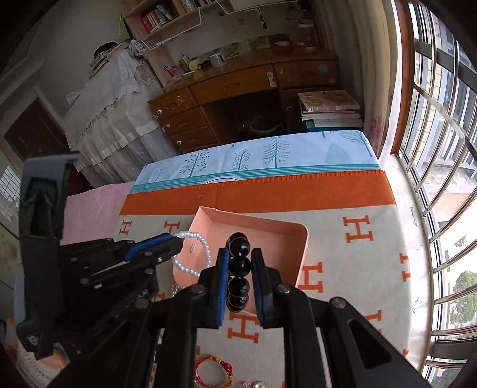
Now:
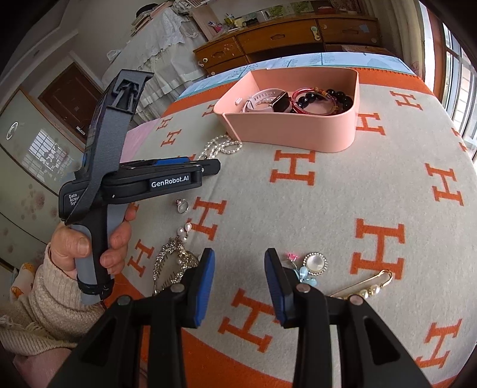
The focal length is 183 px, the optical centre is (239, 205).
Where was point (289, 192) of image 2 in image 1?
[241, 347]
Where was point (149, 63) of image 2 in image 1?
[105, 112]
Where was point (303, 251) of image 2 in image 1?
[252, 380]
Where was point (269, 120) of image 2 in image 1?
hidden
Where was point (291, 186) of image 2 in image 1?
[242, 342]
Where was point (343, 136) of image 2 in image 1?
hidden
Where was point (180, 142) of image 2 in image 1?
hidden
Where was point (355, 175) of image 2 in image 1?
hidden
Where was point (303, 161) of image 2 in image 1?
[250, 323]
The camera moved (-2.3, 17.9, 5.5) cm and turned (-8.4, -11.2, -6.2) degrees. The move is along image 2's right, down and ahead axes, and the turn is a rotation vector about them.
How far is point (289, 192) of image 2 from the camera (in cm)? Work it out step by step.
Match in image 1: (241, 347)
Lens distortion: too large to triangulate
Depth by eye ≈ 16.6 cm
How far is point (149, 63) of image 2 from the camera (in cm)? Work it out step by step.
Match in image 1: (105, 112)
Lens distortion: too large to triangulate
Depth by eye ≈ 102.4 cm
